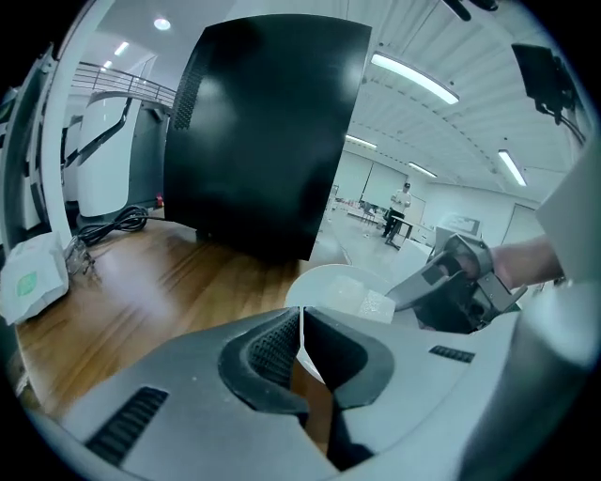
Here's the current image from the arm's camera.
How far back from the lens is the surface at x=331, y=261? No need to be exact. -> 15 inches
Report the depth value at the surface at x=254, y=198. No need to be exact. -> 10 inches
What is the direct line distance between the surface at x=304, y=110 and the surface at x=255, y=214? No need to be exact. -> 8 inches
